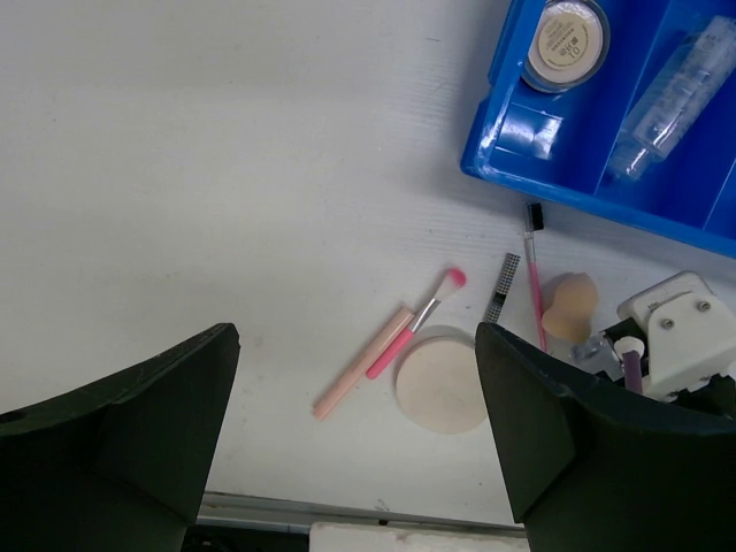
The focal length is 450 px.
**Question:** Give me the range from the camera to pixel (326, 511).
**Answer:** 441 mm.

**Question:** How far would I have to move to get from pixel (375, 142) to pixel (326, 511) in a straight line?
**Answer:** 351 mm.

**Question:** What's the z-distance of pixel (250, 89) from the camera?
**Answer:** 352 mm.

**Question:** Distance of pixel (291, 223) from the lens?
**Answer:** 375 mm.

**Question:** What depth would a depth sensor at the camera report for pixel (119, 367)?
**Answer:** 407 mm.

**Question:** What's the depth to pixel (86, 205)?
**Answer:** 374 mm.

